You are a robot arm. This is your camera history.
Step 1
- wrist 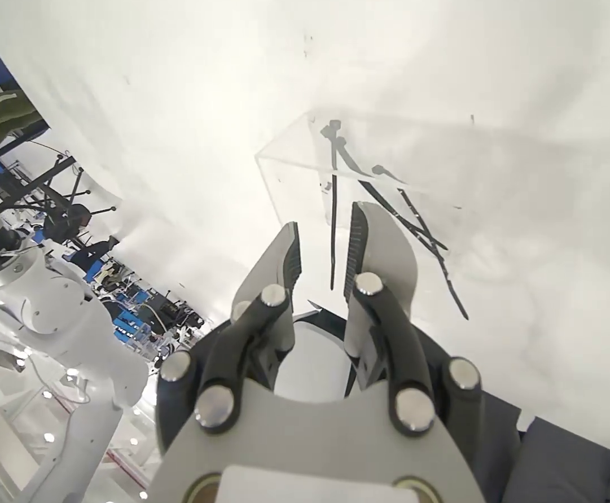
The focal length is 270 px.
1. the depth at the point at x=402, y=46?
0.087 meters
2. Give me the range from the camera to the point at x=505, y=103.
0.085 meters
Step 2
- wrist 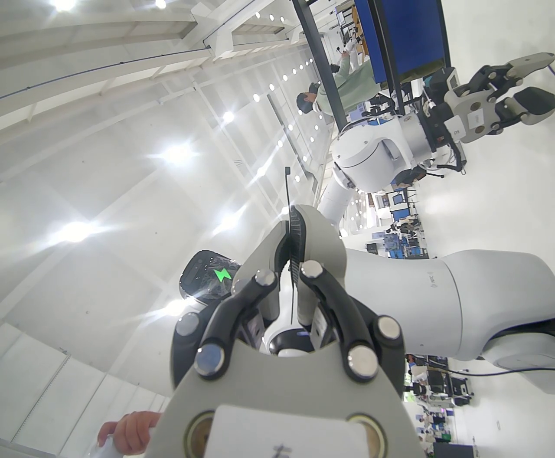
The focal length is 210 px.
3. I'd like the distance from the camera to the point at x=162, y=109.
3.241 meters
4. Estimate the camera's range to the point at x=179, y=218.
3.261 meters
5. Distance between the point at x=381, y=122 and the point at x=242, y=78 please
5.599 meters
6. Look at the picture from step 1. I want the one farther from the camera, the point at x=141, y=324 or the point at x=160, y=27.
The point at x=141, y=324
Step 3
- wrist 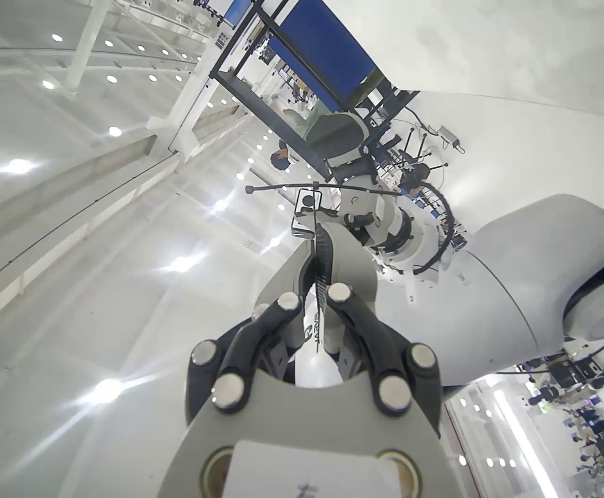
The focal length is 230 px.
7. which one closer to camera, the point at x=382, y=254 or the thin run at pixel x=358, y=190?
The thin run at pixel x=358, y=190
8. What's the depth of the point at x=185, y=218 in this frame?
3.862 meters
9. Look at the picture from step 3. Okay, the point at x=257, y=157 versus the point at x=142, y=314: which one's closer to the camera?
The point at x=142, y=314
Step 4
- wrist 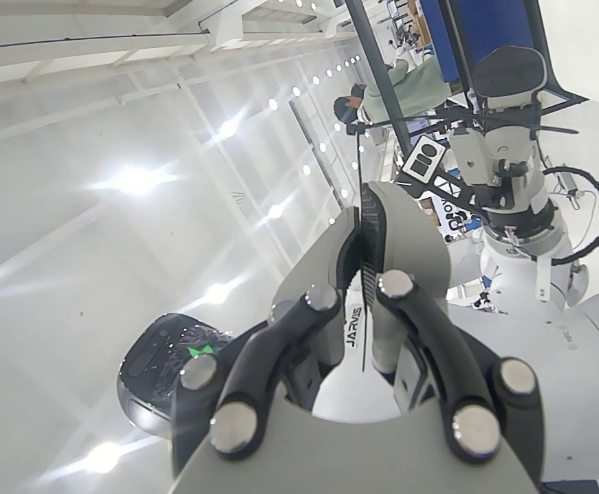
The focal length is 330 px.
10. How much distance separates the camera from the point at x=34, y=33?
2.873 meters
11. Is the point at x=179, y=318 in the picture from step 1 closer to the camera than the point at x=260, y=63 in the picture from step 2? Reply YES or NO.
YES
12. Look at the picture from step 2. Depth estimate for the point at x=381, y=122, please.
0.326 meters
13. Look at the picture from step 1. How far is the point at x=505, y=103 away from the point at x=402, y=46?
0.041 meters
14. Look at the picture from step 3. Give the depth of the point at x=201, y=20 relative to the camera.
4.442 meters
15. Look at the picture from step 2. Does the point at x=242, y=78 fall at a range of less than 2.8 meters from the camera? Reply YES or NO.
NO
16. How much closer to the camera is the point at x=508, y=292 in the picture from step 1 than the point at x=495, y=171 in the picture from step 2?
1.469 meters
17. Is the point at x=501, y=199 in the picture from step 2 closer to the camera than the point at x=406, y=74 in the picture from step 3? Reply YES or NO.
NO
